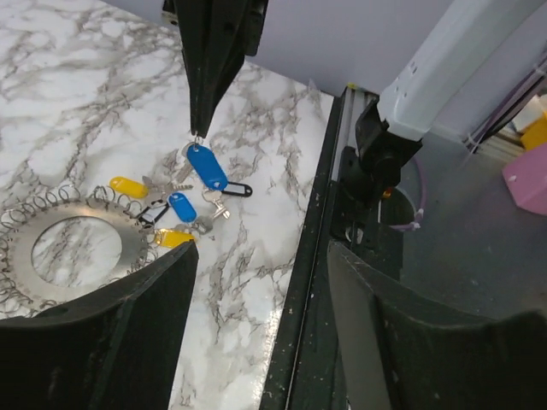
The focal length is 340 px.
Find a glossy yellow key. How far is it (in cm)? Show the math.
Location: (128, 187)
Opposite edges: (110, 180), (147, 194)
Span in pixels = √((147 - 110)² + (194 - 180)²) = 40 px
Physical span ≈ 5.1 cm
Distance from the camera = focal length · physical span / span in pixels = 340 · 5.1 / 40 = 43.3 cm
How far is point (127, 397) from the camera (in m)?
0.083
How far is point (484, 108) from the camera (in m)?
0.673
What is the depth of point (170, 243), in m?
0.394
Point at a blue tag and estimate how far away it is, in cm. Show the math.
Location: (202, 158)
Opposite edges: (198, 173), (216, 161)
Span in pixels = √((216 - 198)² + (173 - 161)²) = 22 px
Physical span ≈ 1.8 cm
Distance from the camera = focal length · physical span / span in pixels = 340 · 1.8 / 22 = 27.8 cm
